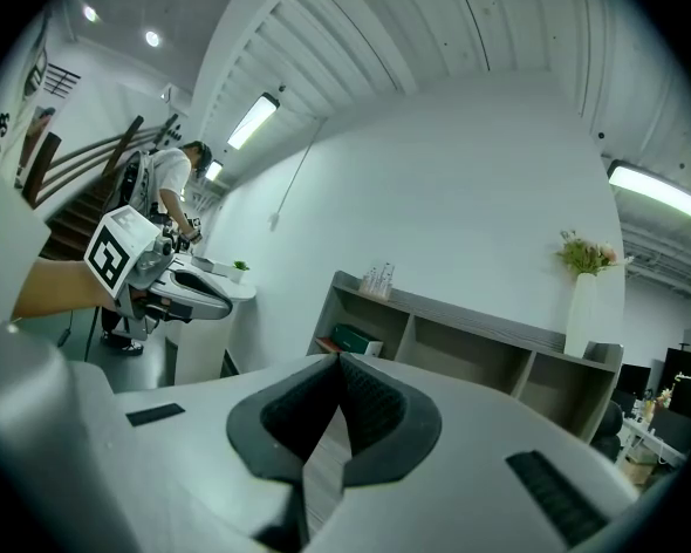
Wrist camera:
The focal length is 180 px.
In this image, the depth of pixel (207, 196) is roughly 440.1 centimeters.
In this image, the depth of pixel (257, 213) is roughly 185.0 centimeters.
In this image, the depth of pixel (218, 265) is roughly 115.6 centimeters.
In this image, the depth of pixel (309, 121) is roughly 167.7 centimeters.
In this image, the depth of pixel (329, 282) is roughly 89.3 centimeters.
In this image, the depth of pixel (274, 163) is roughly 208.8 centimeters.
